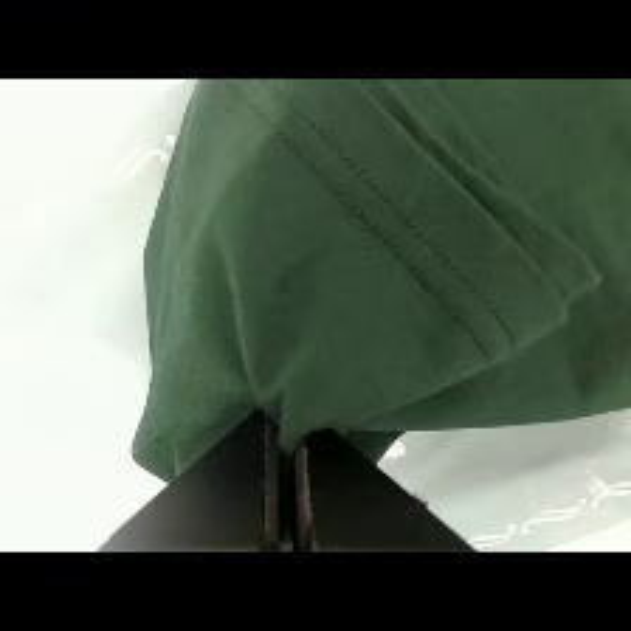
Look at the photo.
Measured in 3D, the distance from the surface at (63,435) to the surface at (528,477) is 21.0 centimetres.
The depth of the surface at (178,116) is 24.6 centimetres.
The surface at (145,156) and the surface at (139,156) are 0.2 centimetres apart.
The distance of the surface at (97,384) from the surface at (178,116) is about 11.6 centimetres.
